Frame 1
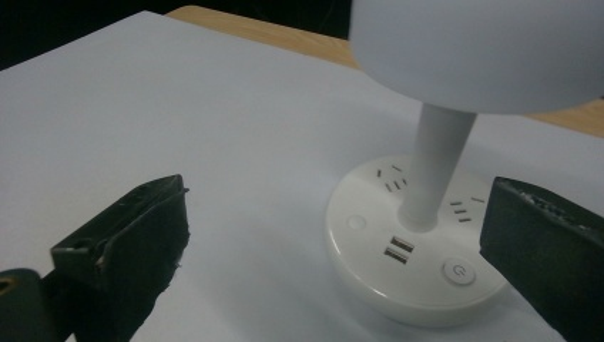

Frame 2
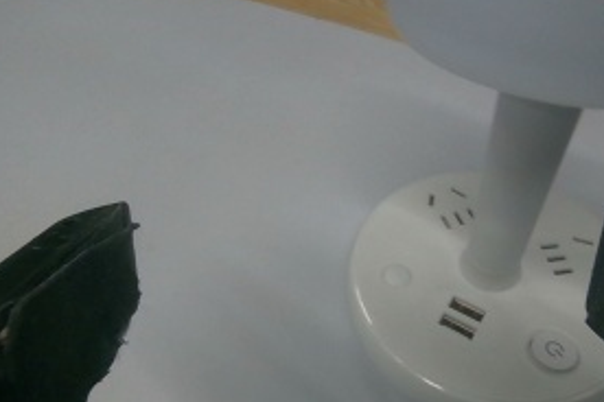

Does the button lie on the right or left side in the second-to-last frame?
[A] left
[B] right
[B]

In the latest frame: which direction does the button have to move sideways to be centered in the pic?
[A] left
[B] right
[A]

